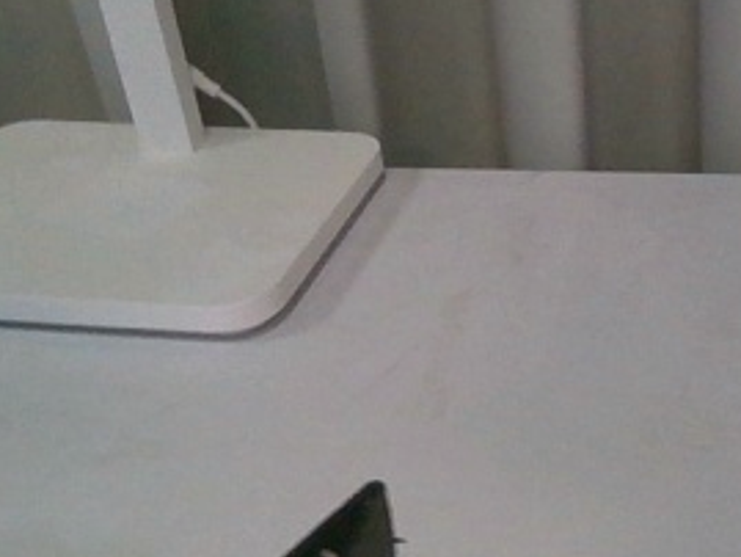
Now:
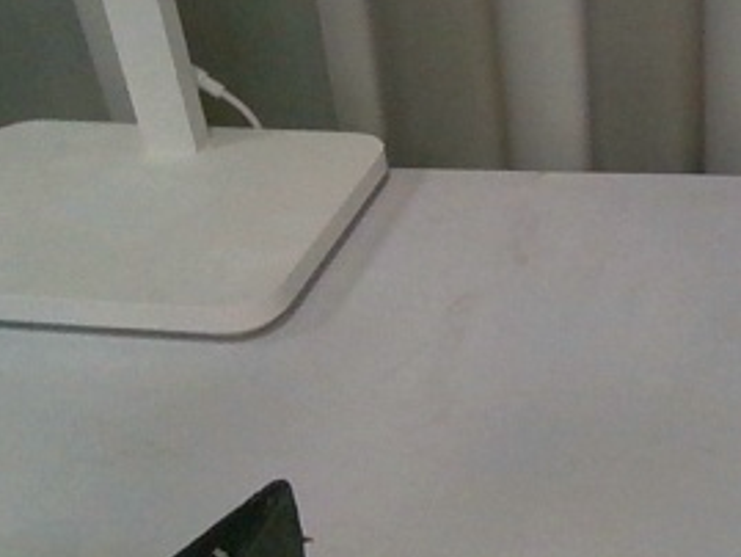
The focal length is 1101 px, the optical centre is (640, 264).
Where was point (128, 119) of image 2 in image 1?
[124, 120]
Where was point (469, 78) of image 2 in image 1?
[465, 77]
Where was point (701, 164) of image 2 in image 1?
[697, 161]
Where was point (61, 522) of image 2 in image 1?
[58, 522]
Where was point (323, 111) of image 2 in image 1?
[320, 110]
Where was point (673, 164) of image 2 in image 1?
[669, 162]
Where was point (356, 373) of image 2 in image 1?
[352, 372]
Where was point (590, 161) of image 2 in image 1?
[586, 159]
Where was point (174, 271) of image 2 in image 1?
[170, 271]
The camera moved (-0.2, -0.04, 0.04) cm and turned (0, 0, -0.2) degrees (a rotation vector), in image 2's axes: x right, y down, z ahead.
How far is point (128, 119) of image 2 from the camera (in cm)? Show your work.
Match in image 1: (124, 120)
Lens distortion: small
Corrected for the turn = (124, 120) rotated by (0, 0, 0.2) degrees = (125, 118)
Shift in x = 125 - 128 = -3 px, too small to triangulate
Depth: about 57.2 cm
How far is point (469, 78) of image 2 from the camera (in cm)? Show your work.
Match in image 1: (465, 77)
Lens distortion: small
Corrected for the turn = (465, 77) rotated by (0, 0, 0.2) degrees = (466, 76)
Shift in x = 466 - 469 = -3 px, too small to triangulate
Depth: about 58.0 cm
